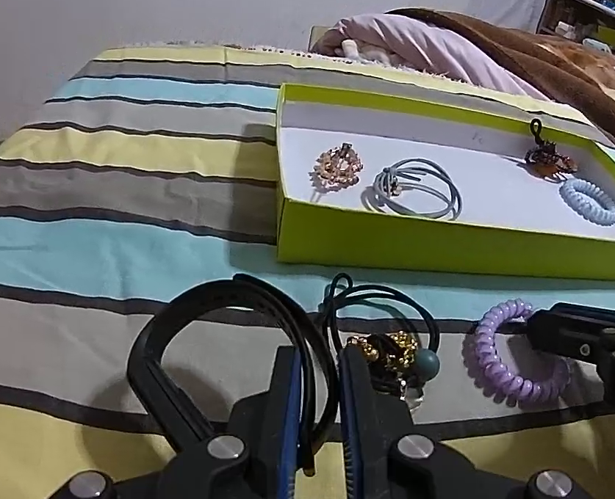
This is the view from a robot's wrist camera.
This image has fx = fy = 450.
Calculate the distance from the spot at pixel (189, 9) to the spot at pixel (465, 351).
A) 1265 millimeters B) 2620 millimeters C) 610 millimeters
A)
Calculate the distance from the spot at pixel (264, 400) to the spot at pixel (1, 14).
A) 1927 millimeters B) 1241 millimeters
B)
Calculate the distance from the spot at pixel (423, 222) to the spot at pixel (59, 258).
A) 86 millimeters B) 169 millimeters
B)
